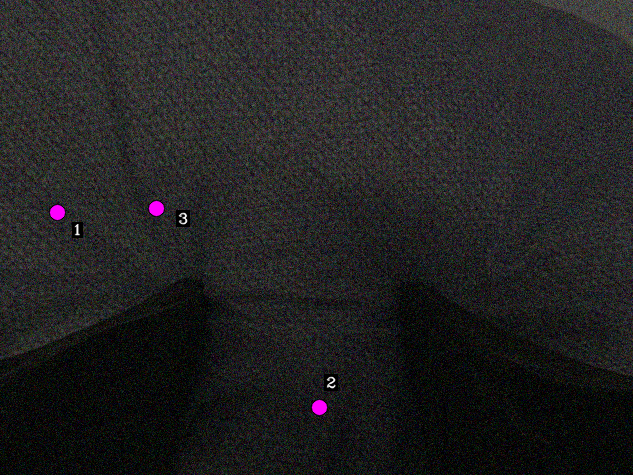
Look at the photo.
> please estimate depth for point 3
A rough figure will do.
I'd estimate 13 centimeters.
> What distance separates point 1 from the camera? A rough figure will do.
Close to 13 centimeters.
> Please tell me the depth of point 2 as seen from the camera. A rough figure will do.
11 centimeters, roughly.
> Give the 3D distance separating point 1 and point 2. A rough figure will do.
I get 10 centimeters.
